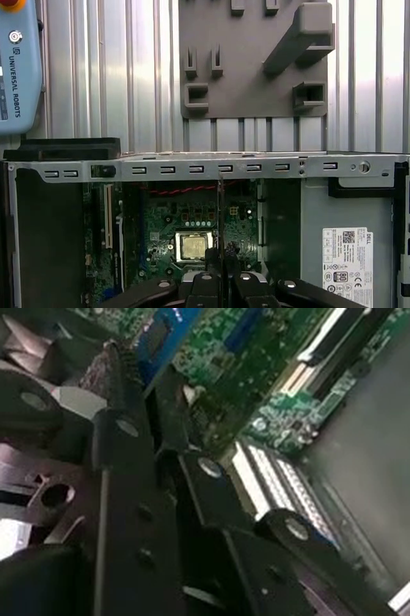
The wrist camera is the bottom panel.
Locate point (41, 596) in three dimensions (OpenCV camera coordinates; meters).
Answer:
(-0.021, 0.017, 0.079)

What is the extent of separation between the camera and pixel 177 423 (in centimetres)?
14.4

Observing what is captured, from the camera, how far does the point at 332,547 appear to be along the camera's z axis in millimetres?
129

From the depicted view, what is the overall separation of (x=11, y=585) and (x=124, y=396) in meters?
0.069

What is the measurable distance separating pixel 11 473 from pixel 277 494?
0.817 ft

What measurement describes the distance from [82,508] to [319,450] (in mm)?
316

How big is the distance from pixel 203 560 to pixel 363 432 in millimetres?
285

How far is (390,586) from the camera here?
0.310 m

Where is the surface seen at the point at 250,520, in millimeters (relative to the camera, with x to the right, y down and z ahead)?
(9, 12, 128)

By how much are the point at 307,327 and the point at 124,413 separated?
0.184 meters

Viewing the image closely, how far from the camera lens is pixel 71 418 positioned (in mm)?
123

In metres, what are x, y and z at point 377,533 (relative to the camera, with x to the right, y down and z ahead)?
(0.085, 0.036, 0.338)

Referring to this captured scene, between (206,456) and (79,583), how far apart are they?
2.31 inches

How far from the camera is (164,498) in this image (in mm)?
104

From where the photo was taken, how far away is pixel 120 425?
12.6 centimetres

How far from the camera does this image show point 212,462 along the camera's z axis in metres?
0.136

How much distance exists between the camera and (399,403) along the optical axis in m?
0.360

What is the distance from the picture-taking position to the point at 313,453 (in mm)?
407
